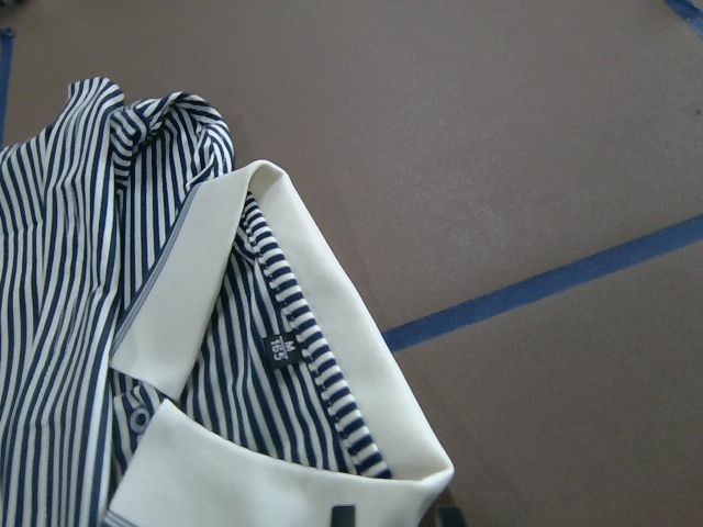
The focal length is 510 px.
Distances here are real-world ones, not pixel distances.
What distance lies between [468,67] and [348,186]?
9.5 centimetres

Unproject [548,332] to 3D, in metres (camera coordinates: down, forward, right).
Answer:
(0.027, 0.198, 0.076)

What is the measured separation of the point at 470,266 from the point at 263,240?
0.303 feet

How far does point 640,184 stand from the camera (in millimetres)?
219

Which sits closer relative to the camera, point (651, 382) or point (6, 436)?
point (651, 382)

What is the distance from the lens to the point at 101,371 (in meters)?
0.215

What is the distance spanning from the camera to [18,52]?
1.219 ft

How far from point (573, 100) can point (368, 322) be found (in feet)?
0.495

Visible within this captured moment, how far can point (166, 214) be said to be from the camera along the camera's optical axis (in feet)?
0.836

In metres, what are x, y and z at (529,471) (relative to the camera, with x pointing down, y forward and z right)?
(0.073, 0.176, 0.062)

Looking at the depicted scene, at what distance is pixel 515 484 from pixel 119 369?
16.5 centimetres

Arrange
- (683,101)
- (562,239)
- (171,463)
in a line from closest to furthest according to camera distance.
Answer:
(171,463), (562,239), (683,101)

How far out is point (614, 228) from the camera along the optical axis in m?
0.212

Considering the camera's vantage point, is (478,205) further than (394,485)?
Yes

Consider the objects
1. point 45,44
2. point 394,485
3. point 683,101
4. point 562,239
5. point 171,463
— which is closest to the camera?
point 394,485

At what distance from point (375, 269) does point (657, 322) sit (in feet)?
0.369

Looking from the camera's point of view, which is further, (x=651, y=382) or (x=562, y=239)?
(x=562, y=239)

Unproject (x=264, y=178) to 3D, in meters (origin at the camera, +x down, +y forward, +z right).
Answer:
(-0.040, 0.243, -0.042)

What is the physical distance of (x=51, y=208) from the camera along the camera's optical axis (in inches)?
10.41

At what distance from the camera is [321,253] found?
0.224m

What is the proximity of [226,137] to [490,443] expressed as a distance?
0.197 meters

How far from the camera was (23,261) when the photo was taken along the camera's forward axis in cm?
25.8

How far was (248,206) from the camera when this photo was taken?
0.785 feet
